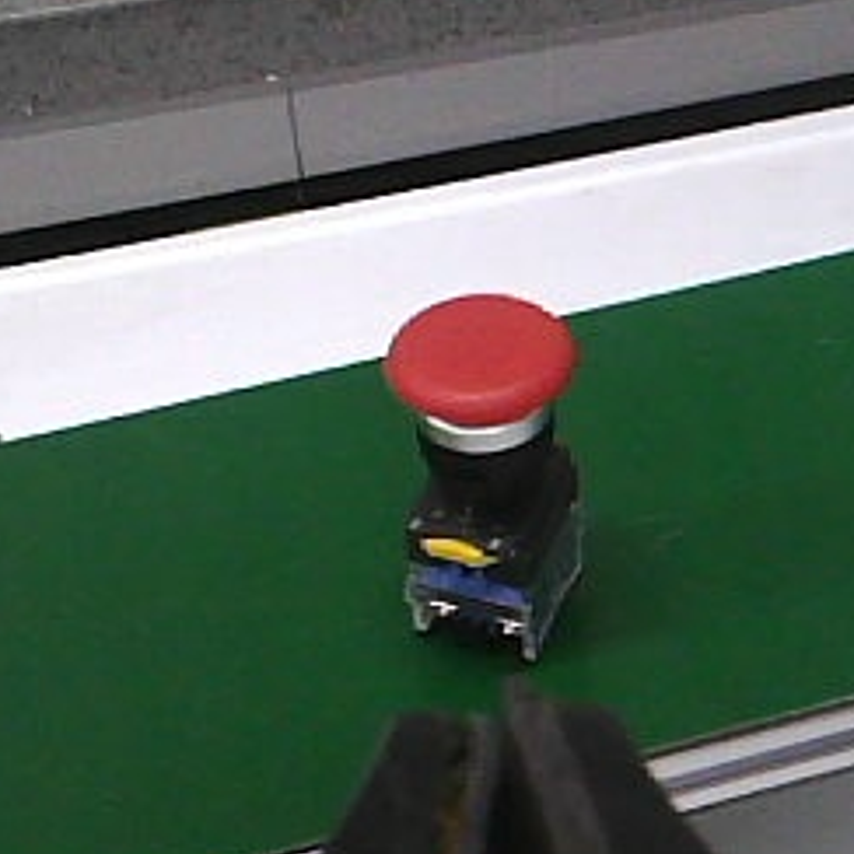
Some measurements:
- Which way does the red button at <474, 358> have to go in the picture to reach the green conveyor belt at <33, 680>? Up or down?
- Down.
- In the wrist camera image, does the green conveyor belt at <33, 680> need to be moved right or left to be at the red button at <474, 358>?
- Right.
- Does the red button at <474, 358> have a width below 8.7 cm?
- Yes.
